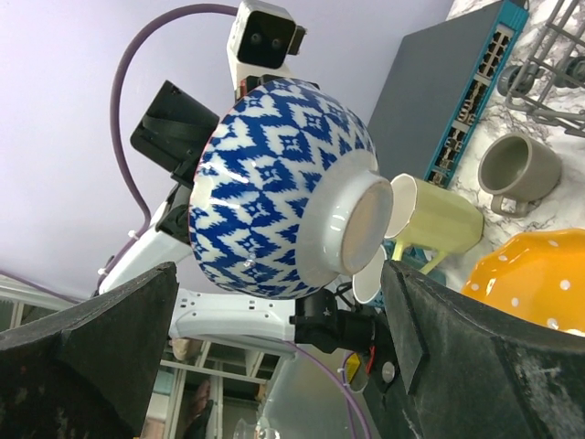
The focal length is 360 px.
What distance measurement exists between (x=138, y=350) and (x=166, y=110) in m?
0.249

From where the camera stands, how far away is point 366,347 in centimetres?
57.8

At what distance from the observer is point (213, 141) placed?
0.480 ft

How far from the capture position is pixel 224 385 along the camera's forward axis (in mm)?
2823

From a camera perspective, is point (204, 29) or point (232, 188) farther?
point (204, 29)

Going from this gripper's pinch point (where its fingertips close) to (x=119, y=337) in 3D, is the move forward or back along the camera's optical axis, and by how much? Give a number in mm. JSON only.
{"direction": "back", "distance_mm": 49}

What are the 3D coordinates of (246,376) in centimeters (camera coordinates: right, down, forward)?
(-37.3, 117.4, 271.8)

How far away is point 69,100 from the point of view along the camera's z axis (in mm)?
672

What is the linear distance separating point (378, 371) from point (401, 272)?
48.2cm

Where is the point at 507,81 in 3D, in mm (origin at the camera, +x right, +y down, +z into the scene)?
(201, -132, 335)

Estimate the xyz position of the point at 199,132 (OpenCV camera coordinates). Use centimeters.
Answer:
(-8.6, -8.1, 32.2)

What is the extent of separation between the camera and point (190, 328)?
0.537 metres

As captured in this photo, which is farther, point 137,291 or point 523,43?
point 523,43

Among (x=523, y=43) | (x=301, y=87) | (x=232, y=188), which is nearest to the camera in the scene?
(x=232, y=188)

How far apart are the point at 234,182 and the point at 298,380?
31.78 inches

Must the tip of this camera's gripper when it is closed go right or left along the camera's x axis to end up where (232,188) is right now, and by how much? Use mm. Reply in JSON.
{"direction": "left", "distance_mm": 19}

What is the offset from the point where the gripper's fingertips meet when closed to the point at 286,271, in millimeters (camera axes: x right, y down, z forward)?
(2, 1, 4)

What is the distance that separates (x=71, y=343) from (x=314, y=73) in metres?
0.736

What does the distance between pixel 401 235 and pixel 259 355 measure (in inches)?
102.55

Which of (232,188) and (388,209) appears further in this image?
(388,209)

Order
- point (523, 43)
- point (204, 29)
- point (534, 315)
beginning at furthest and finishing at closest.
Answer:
point (204, 29) > point (523, 43) > point (534, 315)

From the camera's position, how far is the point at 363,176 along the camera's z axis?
0.155 m

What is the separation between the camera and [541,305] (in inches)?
11.52

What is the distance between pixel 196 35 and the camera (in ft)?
2.211

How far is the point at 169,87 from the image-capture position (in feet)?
1.016

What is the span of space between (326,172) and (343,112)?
37 mm

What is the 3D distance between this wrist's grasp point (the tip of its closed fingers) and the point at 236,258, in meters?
0.019
